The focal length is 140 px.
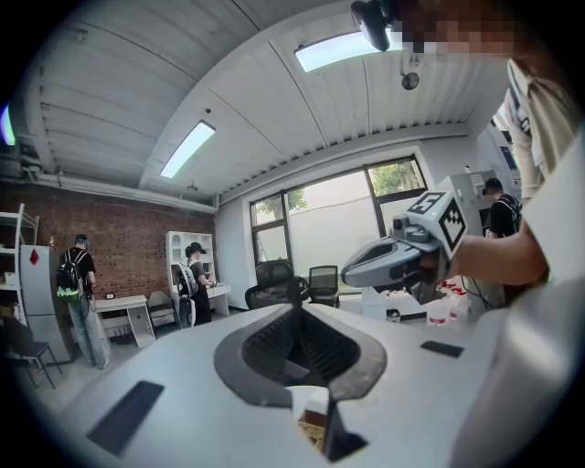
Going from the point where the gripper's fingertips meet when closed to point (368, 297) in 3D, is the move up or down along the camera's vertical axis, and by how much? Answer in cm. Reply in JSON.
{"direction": "down", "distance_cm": 76.2}

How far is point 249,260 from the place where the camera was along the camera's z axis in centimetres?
297.4

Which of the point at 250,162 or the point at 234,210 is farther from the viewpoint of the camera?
the point at 234,210

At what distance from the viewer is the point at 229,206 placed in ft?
10.63

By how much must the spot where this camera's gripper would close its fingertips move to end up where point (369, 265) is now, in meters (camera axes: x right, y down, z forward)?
(0.086, -0.015, 0.048)

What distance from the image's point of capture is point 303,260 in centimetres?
268.1

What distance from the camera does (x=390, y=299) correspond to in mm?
1667

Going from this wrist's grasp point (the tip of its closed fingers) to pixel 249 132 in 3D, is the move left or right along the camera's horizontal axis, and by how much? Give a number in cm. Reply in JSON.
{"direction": "left", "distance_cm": 63.0}

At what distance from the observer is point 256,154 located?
2.09 m

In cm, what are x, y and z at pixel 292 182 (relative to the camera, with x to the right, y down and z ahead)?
(-3.1, -104.8, 263.4)

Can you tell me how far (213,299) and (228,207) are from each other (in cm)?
233.7

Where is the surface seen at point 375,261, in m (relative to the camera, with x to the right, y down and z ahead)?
(0.103, 0.034, 0.159)

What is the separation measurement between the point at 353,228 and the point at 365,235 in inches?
24.07

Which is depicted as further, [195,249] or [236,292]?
[236,292]

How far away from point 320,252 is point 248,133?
228.2 cm

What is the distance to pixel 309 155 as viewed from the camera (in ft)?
7.39

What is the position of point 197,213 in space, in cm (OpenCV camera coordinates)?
(-245.1, -54.9, 306.1)

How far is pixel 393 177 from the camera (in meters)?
2.02

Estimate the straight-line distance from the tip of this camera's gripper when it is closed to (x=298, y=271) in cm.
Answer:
269.9

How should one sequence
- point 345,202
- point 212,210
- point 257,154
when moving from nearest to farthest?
point 257,154
point 345,202
point 212,210

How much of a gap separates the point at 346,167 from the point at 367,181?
0.46 meters

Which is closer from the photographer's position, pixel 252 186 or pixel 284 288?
pixel 284 288

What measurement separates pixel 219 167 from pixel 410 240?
2839 millimetres

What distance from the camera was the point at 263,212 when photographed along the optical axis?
3195mm

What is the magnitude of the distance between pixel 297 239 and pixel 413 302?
89.21 inches

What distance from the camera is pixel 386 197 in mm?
2055

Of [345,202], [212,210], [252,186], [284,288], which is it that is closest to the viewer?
[284,288]
